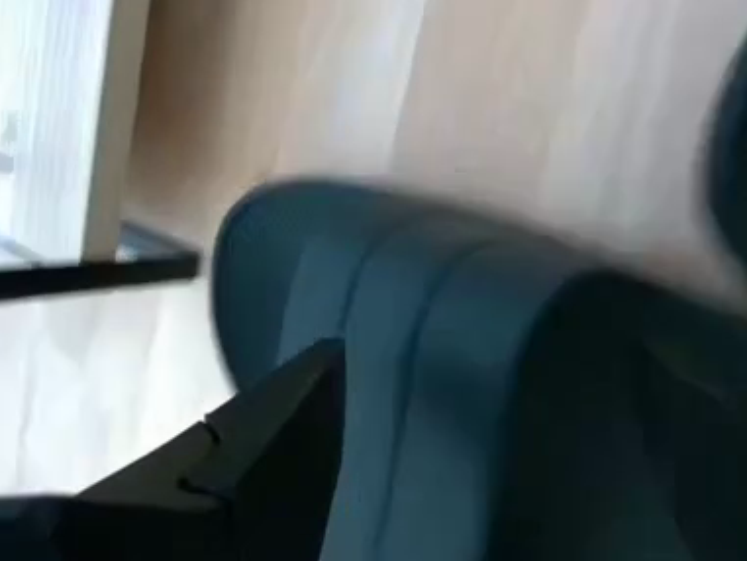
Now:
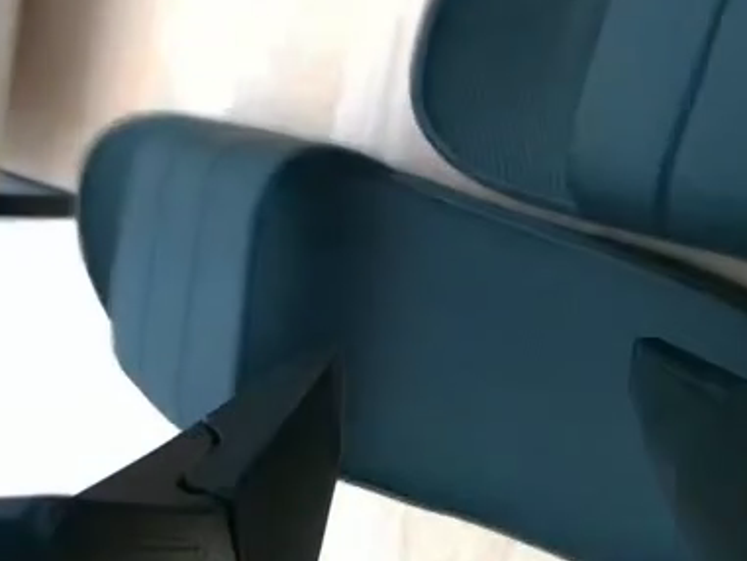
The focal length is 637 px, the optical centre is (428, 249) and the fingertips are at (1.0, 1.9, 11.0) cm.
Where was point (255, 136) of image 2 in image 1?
[482, 230]
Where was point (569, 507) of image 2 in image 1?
out of view
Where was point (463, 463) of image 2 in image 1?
out of view
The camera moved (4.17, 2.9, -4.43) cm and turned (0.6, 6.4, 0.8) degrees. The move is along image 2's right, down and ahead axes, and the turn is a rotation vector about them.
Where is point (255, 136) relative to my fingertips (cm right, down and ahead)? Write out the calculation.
Same point in image 1: (482, 230)
Lens distortion: small
With the camera's turn undone = (482, 230) rotated by (-0.6, -6.4, -0.8) degrees = (410, 236)
Disparity in x = 410 - 255 = 155 px
Pixels from centre = 410 - 428 = -18 px
Depth = (focal length · move right - pixels from centre · move ahead) / disparity = (637 · 4.17 - (-18) · (-4.43)) / 155 = (2656.29 - 79.74) / 155 = 2576.55 / 155 = 16.6 cm
Right of the camera = (x - centre x) · depth / focal length = (255 - 428) · 16.6 / 637 = -4.5 cm
Down from the camera = (y - centre y) · depth / focal length = (136 - 249) · 16.6 / 637 = -2.9 cm
Offset = (right, down, depth) - fingertips = (-4.5, -2.9, 16.6) - (1.0, 1.9, 11.0) = (-5.5, -4.8, 5.6) cm
Between the fingers? no
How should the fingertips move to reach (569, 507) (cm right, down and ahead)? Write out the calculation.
Same point in image 1: out of view, so can't triangulate
Estimated depth ≈ 14.9 cm
Right of the camera = (x - centre x) · depth / focal length = (569 - 428) · 14.9 / 637 = 3.3 cm
Down from the camera = (y - centre y) · depth / focal length = (507 - 249) · 14.9 / 637 = 6.0 cm
Offset = (right, down, depth) - fingertips = (3.3, 6.0, 14.9) - (1.0, 1.9, 11.0) = (2.3, 4.1, 3.9) cm
Between the fingers? no
